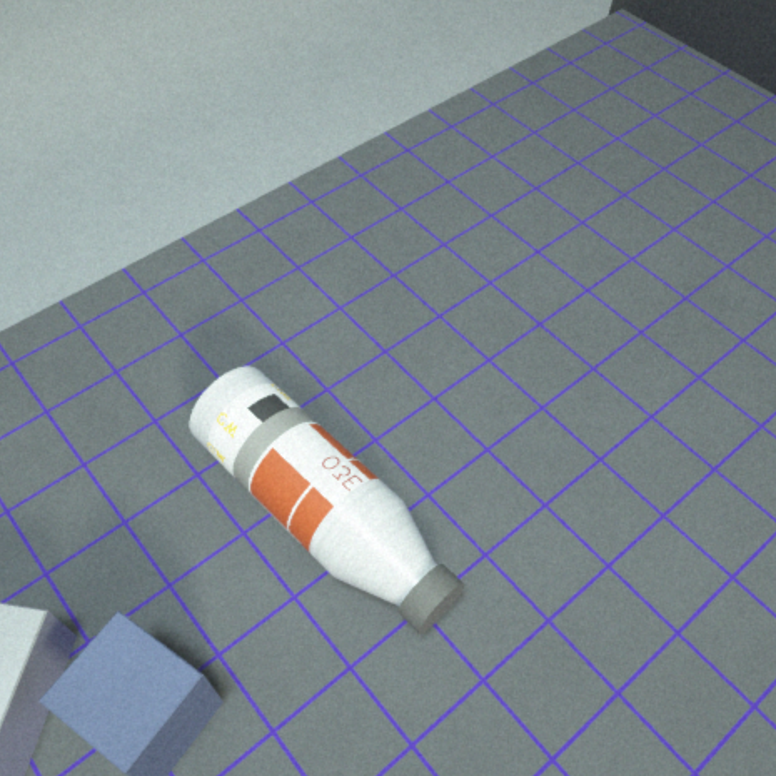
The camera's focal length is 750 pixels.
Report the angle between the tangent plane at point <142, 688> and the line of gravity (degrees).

90 degrees

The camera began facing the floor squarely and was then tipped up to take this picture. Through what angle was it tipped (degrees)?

35 degrees

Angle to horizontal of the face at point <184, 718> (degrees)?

90 degrees

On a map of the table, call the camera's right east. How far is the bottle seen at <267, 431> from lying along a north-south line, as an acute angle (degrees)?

47 degrees

